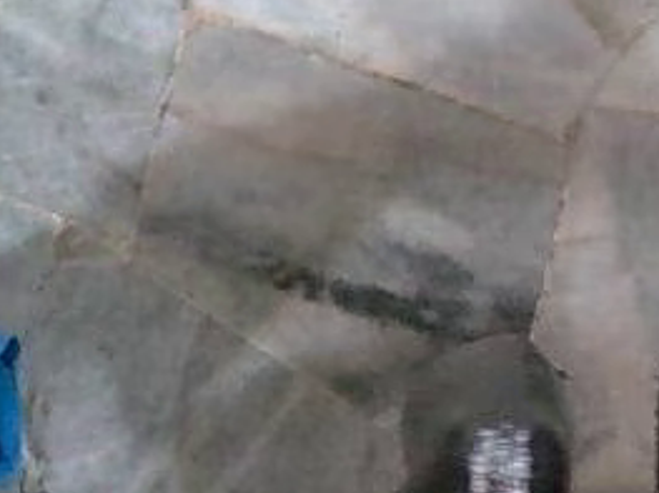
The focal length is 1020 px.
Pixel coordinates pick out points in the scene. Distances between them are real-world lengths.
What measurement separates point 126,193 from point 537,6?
11.82 inches

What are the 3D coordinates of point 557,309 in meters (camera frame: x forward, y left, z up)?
(0.646, -0.148, -0.040)

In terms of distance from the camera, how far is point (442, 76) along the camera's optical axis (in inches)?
27.13

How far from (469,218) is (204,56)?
205mm

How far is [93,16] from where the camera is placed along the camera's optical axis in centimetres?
71.8

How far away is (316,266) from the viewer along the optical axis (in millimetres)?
664

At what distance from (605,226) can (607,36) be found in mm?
135

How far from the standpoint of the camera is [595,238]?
0.655m

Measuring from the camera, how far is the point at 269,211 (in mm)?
676

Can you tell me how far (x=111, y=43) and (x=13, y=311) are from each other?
0.186m

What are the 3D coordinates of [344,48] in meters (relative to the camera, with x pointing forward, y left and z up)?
(0.699, -0.012, 0.131)

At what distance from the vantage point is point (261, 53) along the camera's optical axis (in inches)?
27.65

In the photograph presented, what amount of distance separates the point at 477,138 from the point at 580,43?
0.099m

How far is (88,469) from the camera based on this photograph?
64.6 cm

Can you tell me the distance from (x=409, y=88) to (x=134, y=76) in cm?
17.9

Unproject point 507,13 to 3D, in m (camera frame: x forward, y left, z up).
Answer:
(0.696, -0.122, 0.159)

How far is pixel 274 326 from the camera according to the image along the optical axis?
658 millimetres

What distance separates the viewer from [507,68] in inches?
27.05
